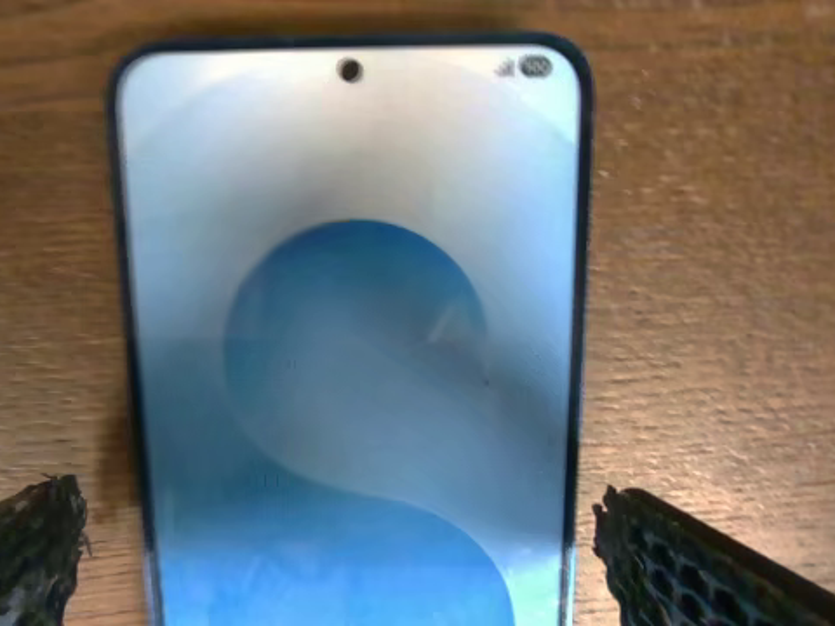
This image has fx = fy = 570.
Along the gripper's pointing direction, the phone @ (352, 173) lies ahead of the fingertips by 21 millimeters.
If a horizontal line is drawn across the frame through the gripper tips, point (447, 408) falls above it.
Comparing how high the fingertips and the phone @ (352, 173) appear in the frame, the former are lower.
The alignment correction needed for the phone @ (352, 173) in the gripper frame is 1 millimeter right and 52 millimeters up.
